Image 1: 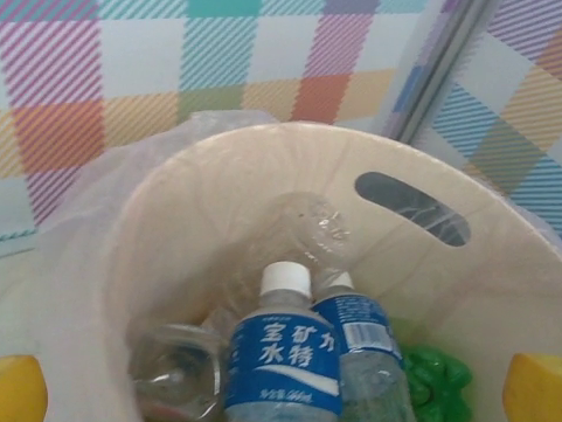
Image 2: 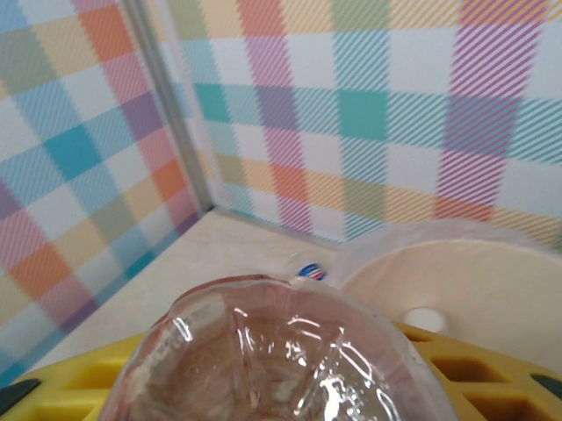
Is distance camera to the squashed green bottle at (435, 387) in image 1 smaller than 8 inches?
No.
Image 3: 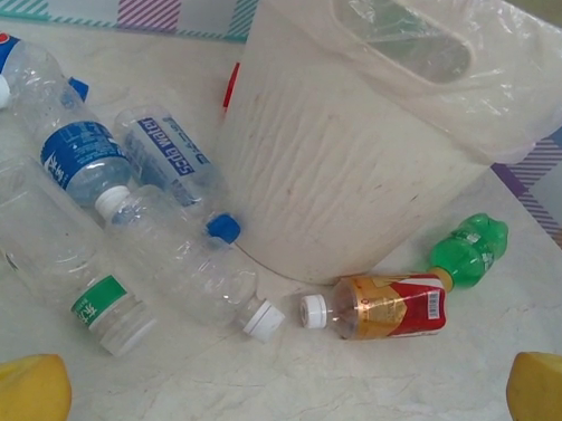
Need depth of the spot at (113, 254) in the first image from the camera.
7.8 inches.
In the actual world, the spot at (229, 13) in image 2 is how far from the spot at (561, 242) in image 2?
25.8 inches.
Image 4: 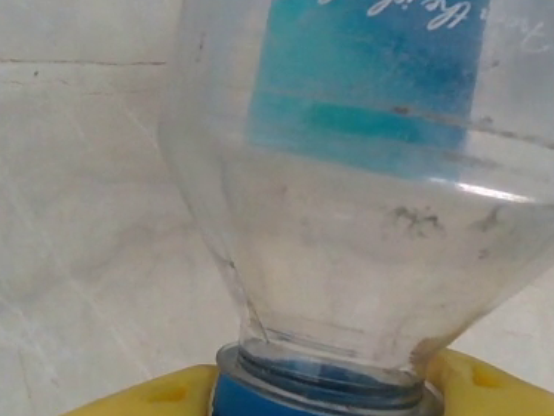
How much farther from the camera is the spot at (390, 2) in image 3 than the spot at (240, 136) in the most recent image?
6.7 inches.
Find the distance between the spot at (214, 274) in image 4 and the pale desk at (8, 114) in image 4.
2.7 inches.
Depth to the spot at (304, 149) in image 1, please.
12.4 inches.
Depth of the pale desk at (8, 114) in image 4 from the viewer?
6.0 inches.
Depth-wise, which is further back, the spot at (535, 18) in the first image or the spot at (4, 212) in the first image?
The spot at (535, 18) in the first image.
